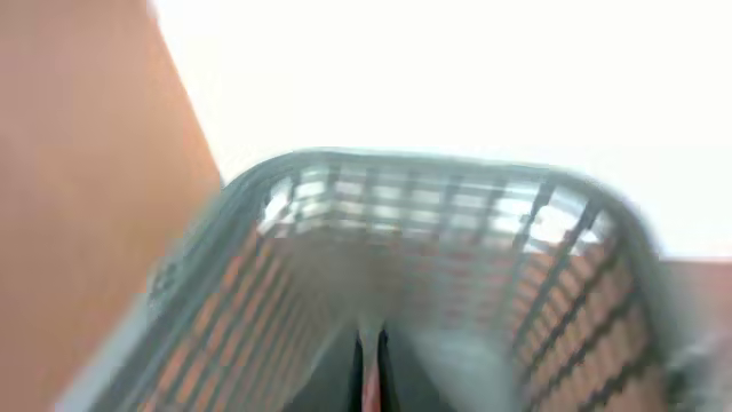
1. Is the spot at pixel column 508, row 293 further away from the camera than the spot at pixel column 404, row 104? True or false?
False
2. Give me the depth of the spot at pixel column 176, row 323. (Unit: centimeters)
22.6 cm
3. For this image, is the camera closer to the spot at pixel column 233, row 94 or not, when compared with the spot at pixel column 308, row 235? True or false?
False
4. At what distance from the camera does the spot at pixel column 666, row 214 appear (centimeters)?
48.9 cm
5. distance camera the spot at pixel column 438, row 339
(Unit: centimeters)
43.5 cm
